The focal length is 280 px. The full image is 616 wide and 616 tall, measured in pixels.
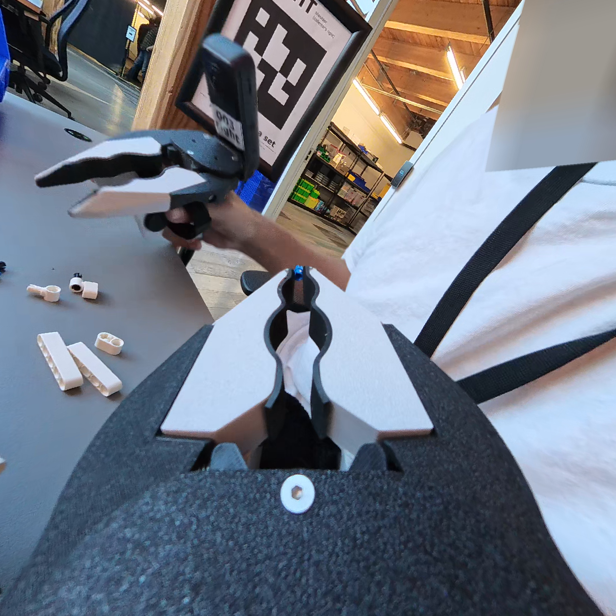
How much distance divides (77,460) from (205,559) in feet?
0.41

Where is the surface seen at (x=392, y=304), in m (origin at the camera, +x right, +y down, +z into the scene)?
(0.084, -0.004, 0.278)

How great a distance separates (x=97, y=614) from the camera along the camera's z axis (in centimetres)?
3.8

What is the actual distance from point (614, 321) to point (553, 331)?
0.03 metres

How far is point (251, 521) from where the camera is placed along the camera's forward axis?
4.7 cm

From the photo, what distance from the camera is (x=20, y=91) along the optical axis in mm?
2290

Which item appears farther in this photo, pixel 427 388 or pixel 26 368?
pixel 26 368

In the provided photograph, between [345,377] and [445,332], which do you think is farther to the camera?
[445,332]

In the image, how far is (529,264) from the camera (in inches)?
7.91

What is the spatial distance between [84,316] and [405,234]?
0.959 ft

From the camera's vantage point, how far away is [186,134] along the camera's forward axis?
0.26 meters

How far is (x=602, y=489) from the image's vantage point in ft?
0.53

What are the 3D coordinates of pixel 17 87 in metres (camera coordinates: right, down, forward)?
(-2.482, -1.891, 2.269)

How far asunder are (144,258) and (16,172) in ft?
0.49

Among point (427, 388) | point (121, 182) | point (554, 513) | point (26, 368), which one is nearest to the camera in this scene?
point (427, 388)

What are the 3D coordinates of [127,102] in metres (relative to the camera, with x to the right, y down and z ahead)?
(-2.949, -3.393, 4.398)

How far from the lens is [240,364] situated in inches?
3.18

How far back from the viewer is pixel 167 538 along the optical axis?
4.5 centimetres

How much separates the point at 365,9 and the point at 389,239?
5.82 metres

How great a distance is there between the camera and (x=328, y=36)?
18.95 inches

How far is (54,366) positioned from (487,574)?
0.19m

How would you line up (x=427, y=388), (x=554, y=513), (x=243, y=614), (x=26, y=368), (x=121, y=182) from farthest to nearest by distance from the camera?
1. (x=121, y=182)
2. (x=554, y=513)
3. (x=26, y=368)
4. (x=427, y=388)
5. (x=243, y=614)

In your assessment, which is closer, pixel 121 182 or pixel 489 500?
pixel 489 500
